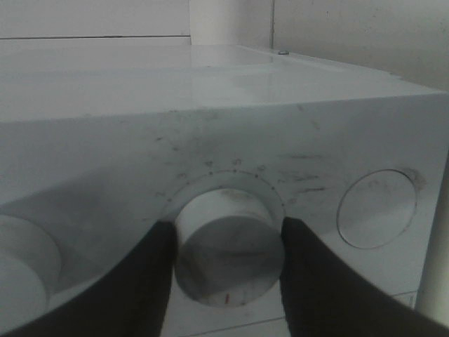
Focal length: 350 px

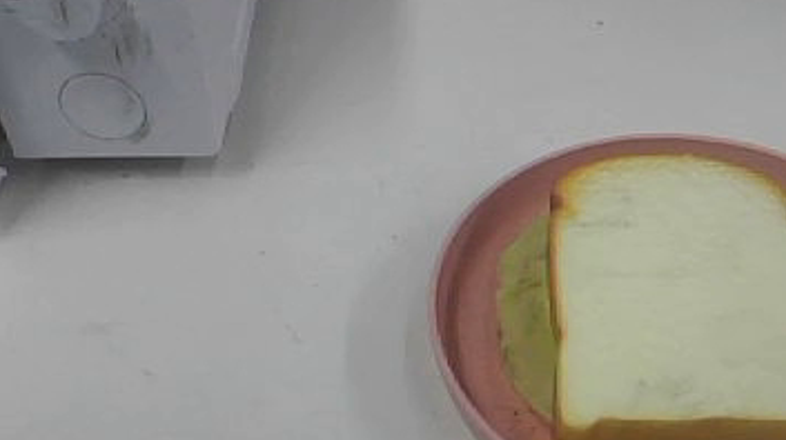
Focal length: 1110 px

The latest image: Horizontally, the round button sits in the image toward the left.
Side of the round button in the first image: right.
